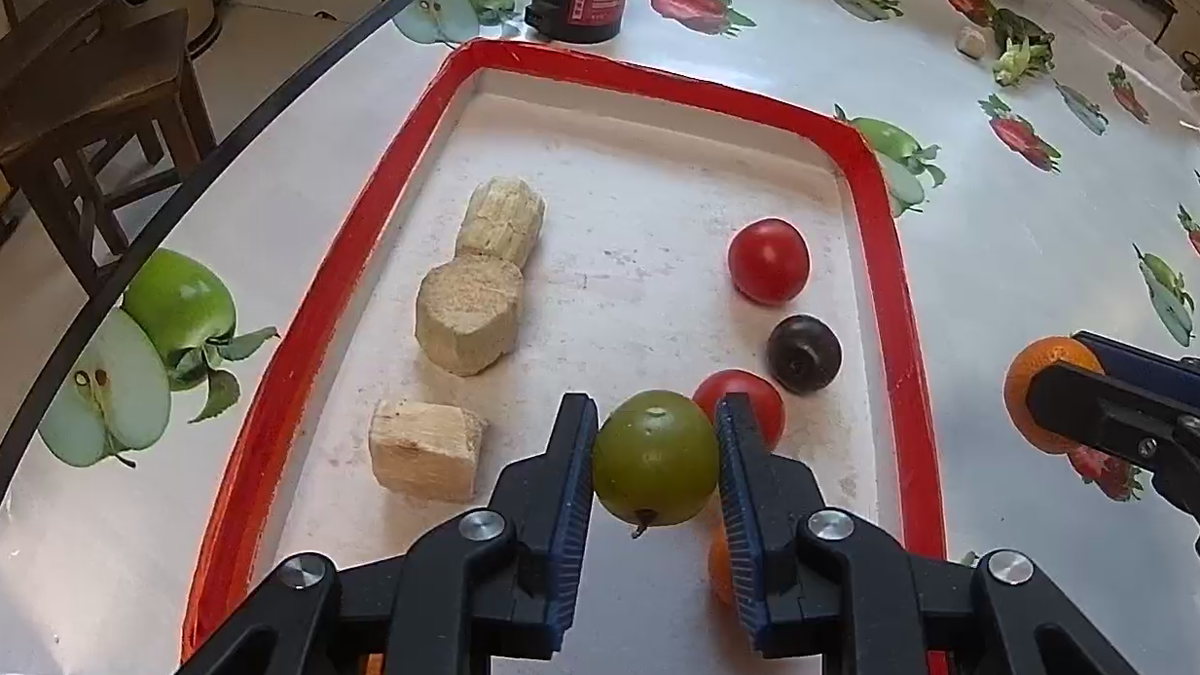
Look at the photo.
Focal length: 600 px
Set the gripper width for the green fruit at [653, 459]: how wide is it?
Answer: around 2.7cm
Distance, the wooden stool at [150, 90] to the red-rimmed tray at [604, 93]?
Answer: around 82.4cm
